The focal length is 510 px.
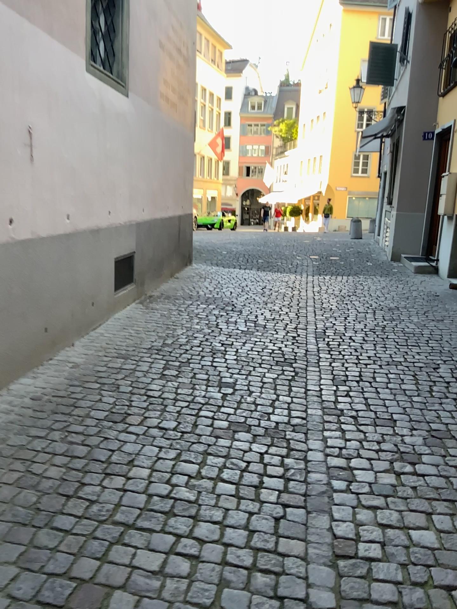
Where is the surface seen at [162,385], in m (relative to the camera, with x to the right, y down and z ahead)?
(-0.42, 0.57, 3.26)

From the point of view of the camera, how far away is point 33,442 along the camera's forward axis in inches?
94.6

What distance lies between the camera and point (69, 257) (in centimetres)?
388

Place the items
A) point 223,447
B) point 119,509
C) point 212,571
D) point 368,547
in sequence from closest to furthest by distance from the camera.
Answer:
point 212,571 → point 368,547 → point 119,509 → point 223,447

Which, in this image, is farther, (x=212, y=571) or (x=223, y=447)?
(x=223, y=447)

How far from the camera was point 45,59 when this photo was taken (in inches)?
128

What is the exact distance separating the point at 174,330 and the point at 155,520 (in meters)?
2.68

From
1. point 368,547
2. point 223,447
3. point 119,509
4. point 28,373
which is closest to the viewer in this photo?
point 368,547

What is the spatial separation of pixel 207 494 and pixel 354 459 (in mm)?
797

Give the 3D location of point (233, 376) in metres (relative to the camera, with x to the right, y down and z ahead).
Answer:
(0.04, 0.55, 3.53)

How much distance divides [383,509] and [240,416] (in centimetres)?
102

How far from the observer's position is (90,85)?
13.8 feet

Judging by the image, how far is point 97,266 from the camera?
460 cm

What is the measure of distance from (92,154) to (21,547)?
10.8 ft

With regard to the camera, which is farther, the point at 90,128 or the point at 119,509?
the point at 90,128

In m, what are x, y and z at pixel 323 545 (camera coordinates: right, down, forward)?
(0.35, 0.91, 1.86)

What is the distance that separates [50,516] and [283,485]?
0.97m

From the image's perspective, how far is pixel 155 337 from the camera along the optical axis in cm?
427

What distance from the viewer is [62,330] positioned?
3.79 m

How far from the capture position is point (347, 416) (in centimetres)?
297

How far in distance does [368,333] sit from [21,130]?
337 cm

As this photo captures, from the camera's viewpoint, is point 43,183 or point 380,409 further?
point 43,183

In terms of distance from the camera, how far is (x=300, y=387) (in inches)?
134
